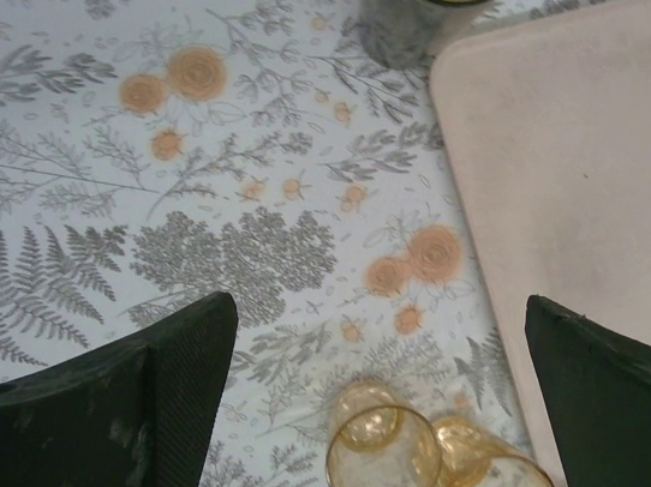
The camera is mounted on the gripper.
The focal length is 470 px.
Which horizontal direction in the frame leads the tray near (597,126) to the flowery table cover near (202,136)? left
Advancing 30 cm: do the gripper fingertips pass the flowery table cover near (202,136)? yep
